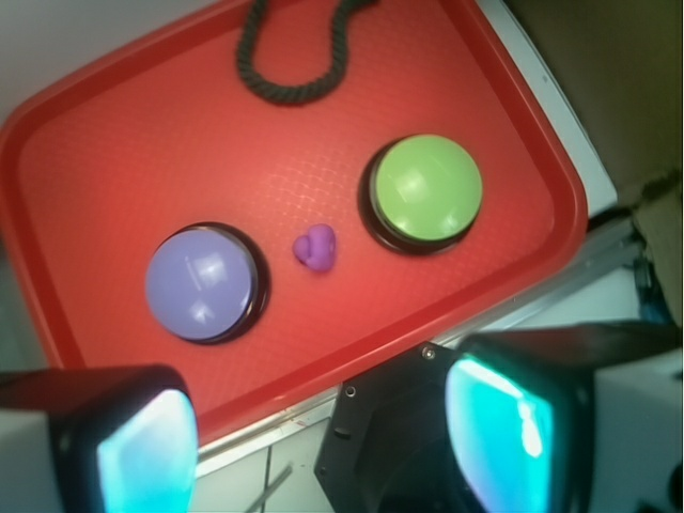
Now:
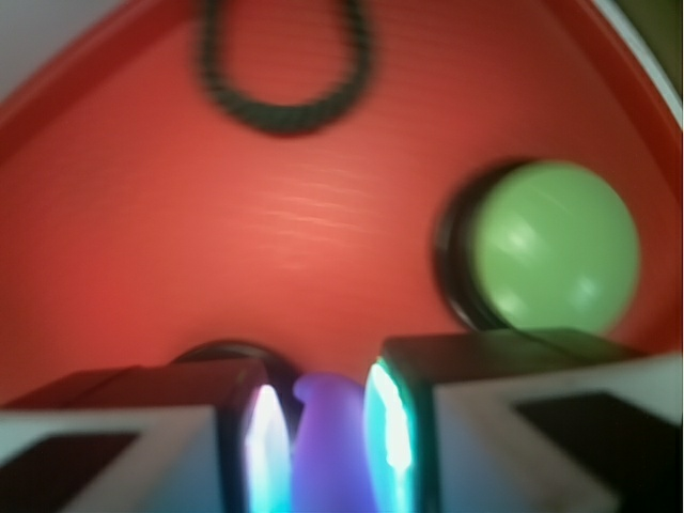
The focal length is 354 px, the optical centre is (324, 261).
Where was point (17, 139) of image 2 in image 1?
[114, 74]
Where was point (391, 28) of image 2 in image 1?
[362, 53]
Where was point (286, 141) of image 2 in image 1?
[283, 109]
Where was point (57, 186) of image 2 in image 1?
[134, 108]
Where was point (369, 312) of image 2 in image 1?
[312, 222]
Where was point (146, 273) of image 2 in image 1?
[179, 171]
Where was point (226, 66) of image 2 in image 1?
[256, 57]
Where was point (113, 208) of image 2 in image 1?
[167, 129]
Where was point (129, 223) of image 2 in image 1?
[175, 139]
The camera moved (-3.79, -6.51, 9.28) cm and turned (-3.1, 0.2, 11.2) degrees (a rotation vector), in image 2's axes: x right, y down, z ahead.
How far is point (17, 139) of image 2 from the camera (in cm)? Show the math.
Same point in image 1: (114, 74)
Lens distortion: too large to triangulate
Depth by eye ≈ 16.7 cm
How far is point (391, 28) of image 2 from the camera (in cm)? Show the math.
Same point in image 1: (362, 53)
Lens distortion: too large to triangulate
Depth by eye ≈ 16.9 cm
